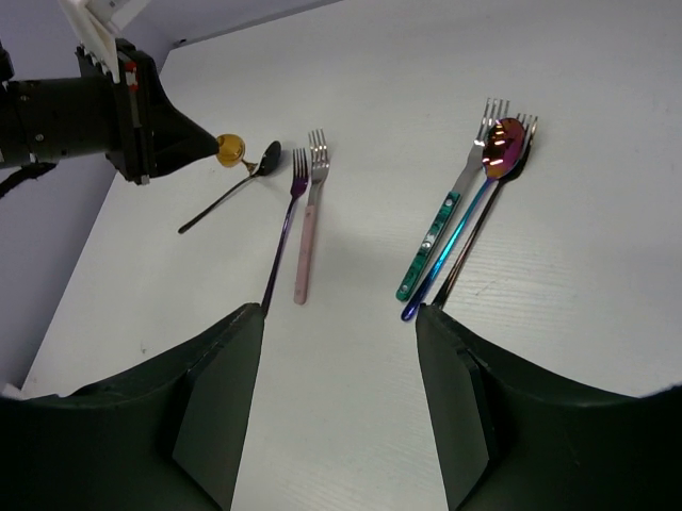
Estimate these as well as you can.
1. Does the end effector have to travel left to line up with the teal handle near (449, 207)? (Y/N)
N
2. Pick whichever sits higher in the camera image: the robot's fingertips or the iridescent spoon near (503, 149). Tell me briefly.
In the camera image, the iridescent spoon near (503, 149) appears higher than the robot's fingertips.
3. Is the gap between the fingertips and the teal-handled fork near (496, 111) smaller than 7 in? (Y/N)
N
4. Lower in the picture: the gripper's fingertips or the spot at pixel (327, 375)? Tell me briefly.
In the picture, the spot at pixel (327, 375) appears lower than the gripper's fingertips.
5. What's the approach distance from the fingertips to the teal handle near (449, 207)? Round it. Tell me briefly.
Close to 8 in.
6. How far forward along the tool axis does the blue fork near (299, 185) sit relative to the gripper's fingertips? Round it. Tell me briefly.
13 in from the fingertips.
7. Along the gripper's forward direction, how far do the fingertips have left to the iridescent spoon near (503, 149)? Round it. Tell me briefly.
Estimated 9 in.
